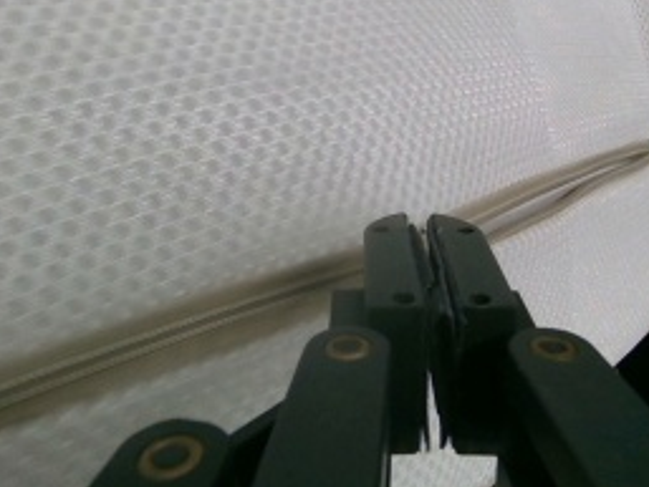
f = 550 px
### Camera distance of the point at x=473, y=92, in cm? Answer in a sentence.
It's 20.3 cm away.

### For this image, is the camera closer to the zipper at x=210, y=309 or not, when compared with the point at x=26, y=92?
no

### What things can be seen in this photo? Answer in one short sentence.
A dark robot gripper is in front of white mesh fabric with a beige zipper-like band running across it.

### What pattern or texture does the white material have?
A mesh of small, repeating dimples

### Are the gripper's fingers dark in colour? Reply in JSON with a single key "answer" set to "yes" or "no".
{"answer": "yes"}

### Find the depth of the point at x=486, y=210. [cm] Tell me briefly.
Looks like 20.2 cm.

